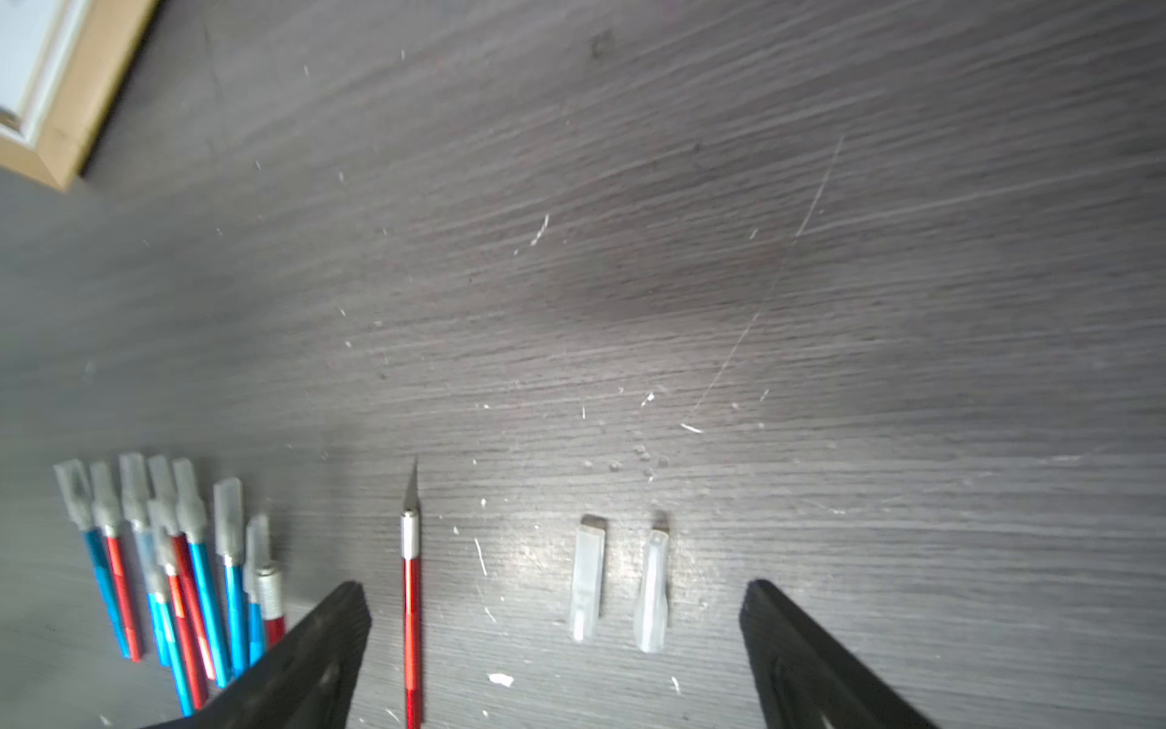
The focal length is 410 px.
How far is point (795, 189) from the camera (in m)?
0.127
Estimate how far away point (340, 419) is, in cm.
21.1
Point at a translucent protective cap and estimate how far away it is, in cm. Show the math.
Location: (650, 626)
Edge pixels: (647, 652), (661, 531)
Span in pixels = √((661 − 647)² + (652 − 531)²) = 122 px
Physical span ≈ 4.5 cm
Distance from the camera = focal length × physical span / span in pixels = 410 × 4.5 / 122 = 15.1 cm
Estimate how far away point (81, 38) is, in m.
0.199
